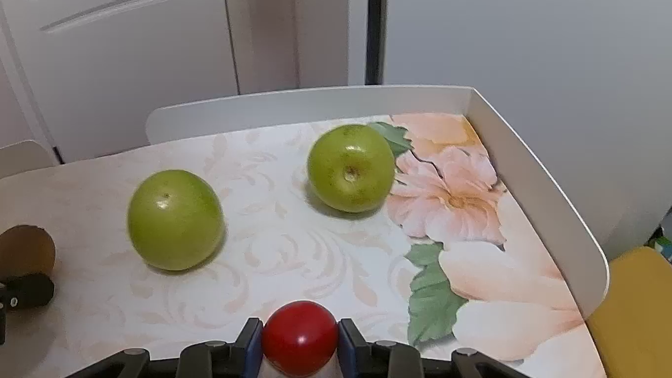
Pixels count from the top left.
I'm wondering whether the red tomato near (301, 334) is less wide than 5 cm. Yep
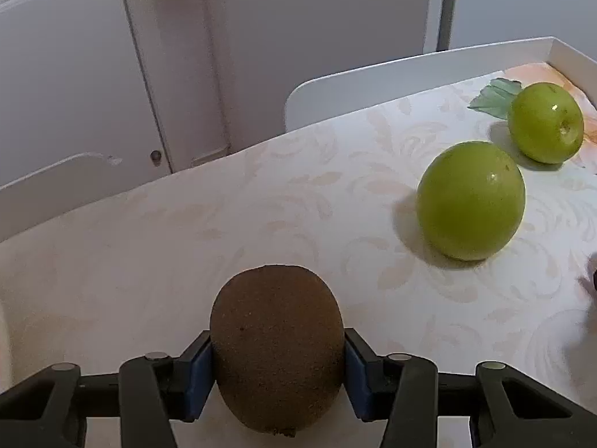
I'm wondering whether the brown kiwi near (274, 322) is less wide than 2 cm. Nope
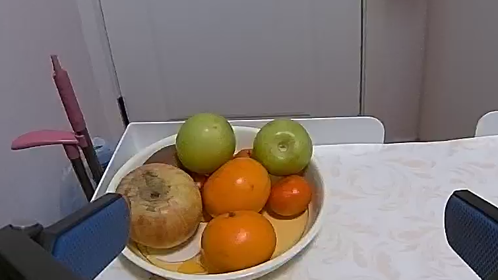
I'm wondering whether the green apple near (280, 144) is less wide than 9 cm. Yep
